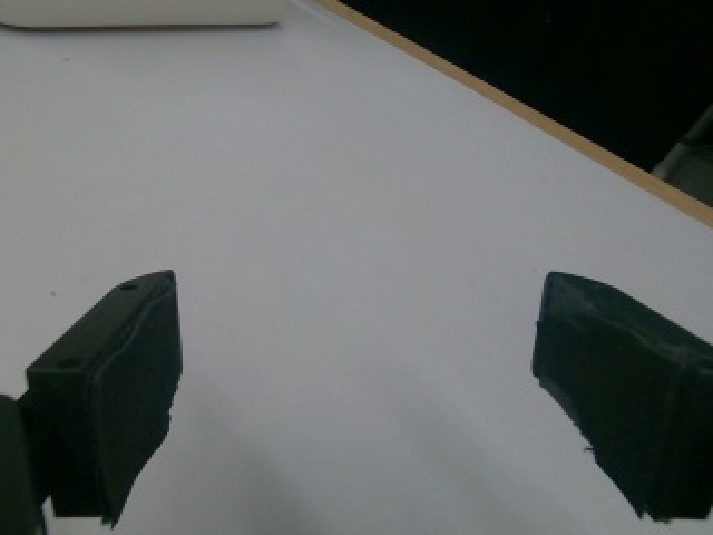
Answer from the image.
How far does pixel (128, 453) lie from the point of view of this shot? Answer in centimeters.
7.0cm.

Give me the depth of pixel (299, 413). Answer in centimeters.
15.5cm.

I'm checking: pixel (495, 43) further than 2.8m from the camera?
No.

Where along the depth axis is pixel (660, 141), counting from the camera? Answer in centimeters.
149.2cm.

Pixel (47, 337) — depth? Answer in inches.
5.8in.

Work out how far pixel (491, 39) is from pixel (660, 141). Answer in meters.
0.584m.

